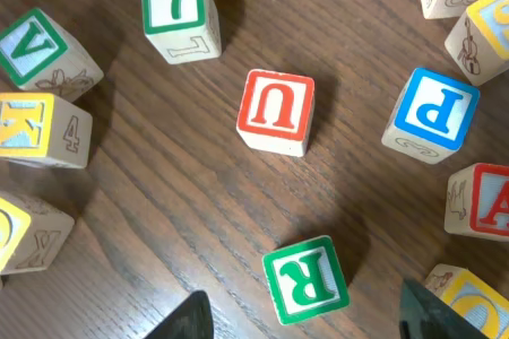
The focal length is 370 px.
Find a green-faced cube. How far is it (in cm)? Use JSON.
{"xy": [48, 64], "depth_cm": 17.0}
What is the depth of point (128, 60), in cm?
20.1
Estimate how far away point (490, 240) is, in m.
0.18
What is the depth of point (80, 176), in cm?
19.2
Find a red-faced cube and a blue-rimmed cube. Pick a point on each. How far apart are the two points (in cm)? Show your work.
Red-faced cube: at (495, 192), depth ≈ 15.0 cm
Blue-rimmed cube: at (430, 121), depth ≈ 15.6 cm
Offset across the image ≈ 3.9 cm
Depth offset = 15.6 - 15.0 = 0.6 cm
Distance = sqrt(offset across the image^2 + depth offset^2) = sqrt(3.9^2 + 0.6^2) = 3.9 cm
